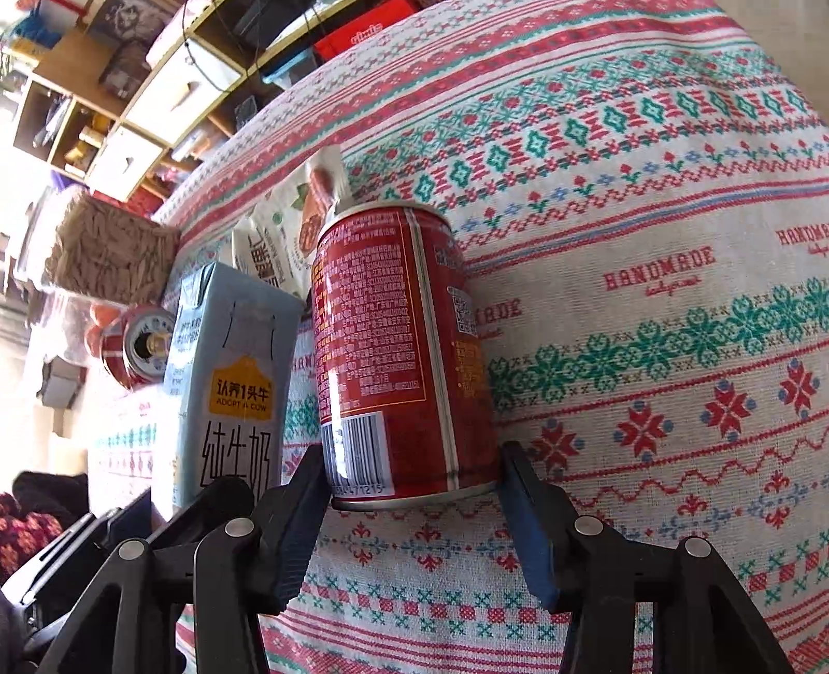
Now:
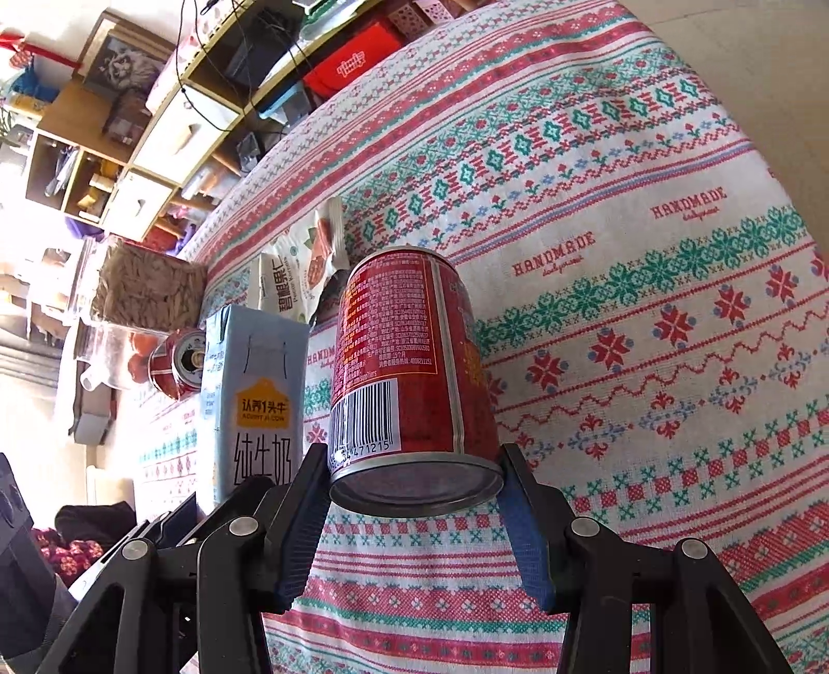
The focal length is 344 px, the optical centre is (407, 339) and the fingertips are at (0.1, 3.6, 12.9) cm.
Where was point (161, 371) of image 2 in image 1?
[114, 353]
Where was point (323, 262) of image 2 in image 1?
[320, 221]
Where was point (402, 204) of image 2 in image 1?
[441, 171]
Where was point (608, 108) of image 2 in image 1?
[716, 99]
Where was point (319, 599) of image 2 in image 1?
[292, 659]
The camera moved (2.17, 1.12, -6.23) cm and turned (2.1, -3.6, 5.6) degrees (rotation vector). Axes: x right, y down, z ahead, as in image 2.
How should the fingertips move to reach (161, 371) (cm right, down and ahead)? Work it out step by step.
Match in image 1: (114, 353)
Lens distortion: too large to triangulate
Depth by eye ≈ 26.0 cm
Right of the camera ≈ -23.0 cm
Down from the camera ≈ 2.9 cm
Offset = (right, down, depth) − fingertips = (-23.0, 2.9, 26.0) − (0.1, 3.6, 12.9) = (-23.1, -0.7, 13.1) cm
Is that point where the fingertips would close? no
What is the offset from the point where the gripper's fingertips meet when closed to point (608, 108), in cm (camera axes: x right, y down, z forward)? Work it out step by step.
Match in image 1: (716, 99)
Lens distortion: too large to triangulate
Depth by eye ≈ 14.4 cm
Right of the camera ≈ 12.0 cm
Down from the camera ≈ -13.8 cm
Offset = (right, down, depth) − fingertips = (12.0, -13.8, 14.4) − (0.1, 3.6, 12.9) = (11.9, -17.4, 1.5) cm
Is that point where the fingertips would close? no
